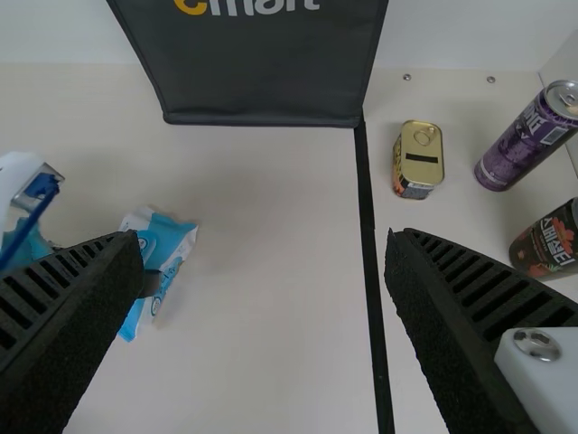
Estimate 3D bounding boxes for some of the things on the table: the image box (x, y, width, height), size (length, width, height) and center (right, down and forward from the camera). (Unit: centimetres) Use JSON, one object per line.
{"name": "small gold rectangular can", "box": [393, 120, 51, 80], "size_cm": [10.4, 6.1, 4.7], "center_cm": [17.2, -7.4, 48.7]}

